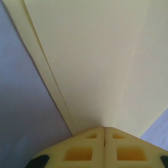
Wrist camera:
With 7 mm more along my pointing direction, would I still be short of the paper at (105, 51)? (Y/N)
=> Y
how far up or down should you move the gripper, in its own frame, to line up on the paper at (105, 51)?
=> 41 mm up
